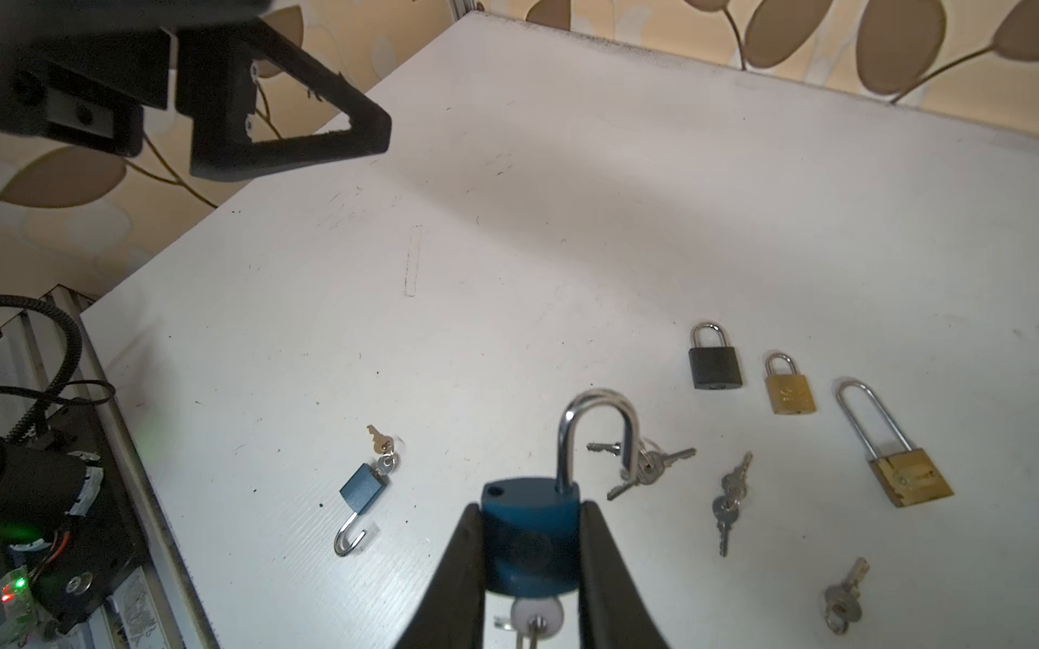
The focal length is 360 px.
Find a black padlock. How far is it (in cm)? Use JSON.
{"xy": [712, 361], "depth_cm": 27.2}
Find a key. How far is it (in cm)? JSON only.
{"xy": [727, 510], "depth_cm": 23.4}
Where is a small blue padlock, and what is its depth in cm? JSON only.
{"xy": [532, 508], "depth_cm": 8.3}
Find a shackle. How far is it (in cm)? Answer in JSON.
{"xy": [564, 483], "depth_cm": 9.0}
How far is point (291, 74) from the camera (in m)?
0.145
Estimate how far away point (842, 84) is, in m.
0.416
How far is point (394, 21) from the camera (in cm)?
62.3
